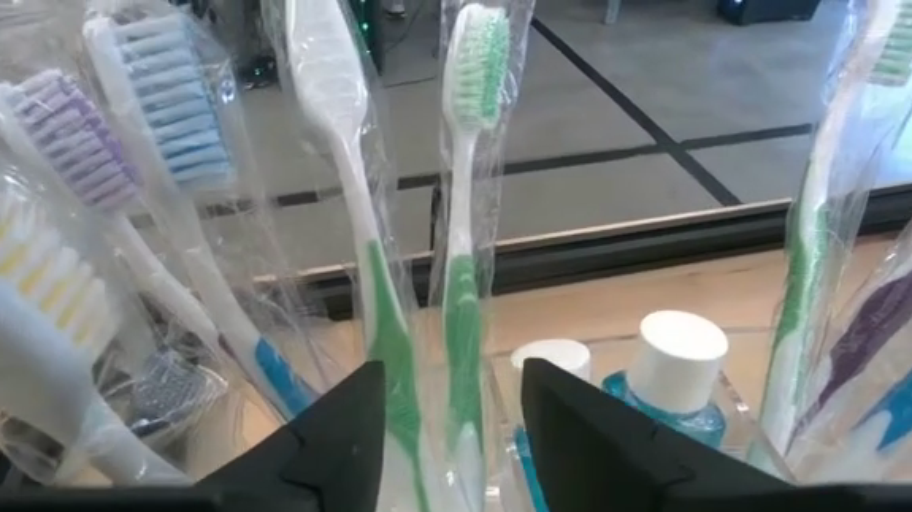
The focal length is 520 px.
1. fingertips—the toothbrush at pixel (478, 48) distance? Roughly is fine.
about 3 inches
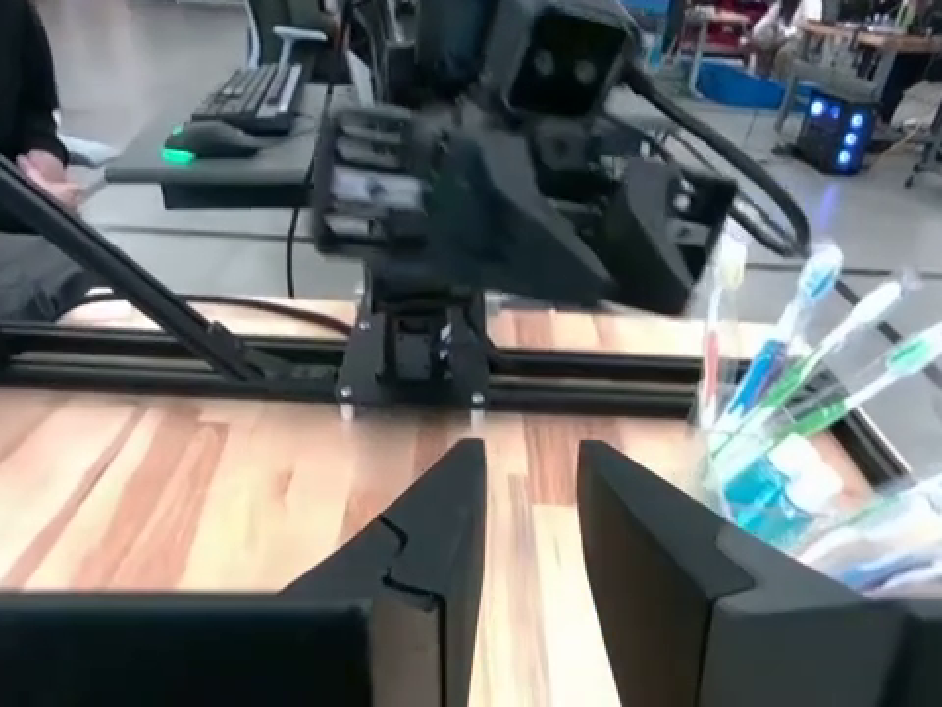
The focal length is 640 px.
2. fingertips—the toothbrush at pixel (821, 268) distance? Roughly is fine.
about 15 inches
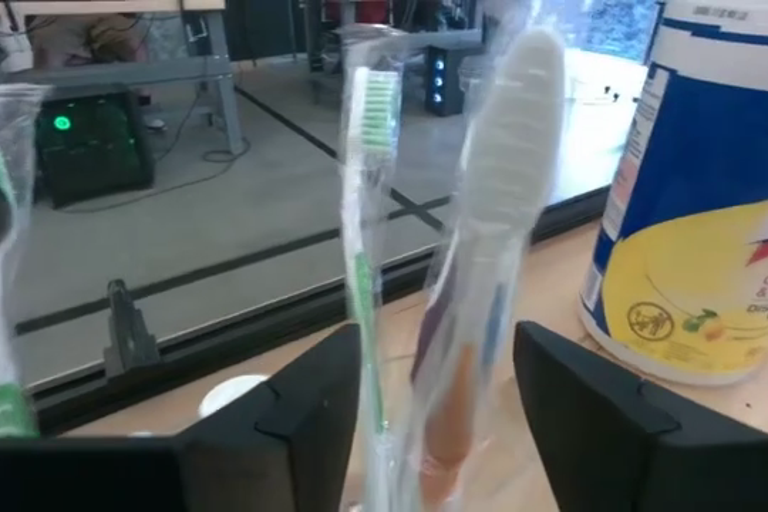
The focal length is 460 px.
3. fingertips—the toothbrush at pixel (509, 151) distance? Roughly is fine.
about 2 inches
